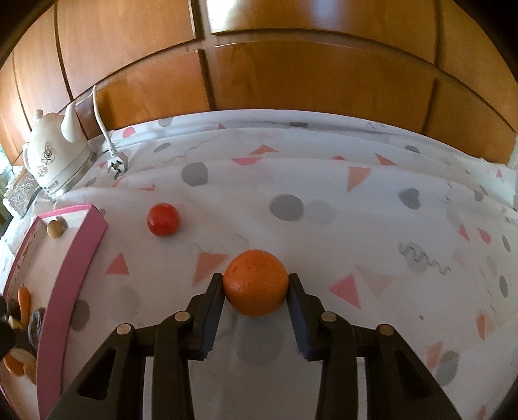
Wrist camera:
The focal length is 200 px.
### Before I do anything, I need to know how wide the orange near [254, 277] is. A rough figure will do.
4 centimeters or so.

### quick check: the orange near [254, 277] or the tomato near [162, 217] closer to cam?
The orange is closer.

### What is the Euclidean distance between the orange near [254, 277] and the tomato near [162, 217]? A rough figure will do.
My estimate is 10 centimeters.

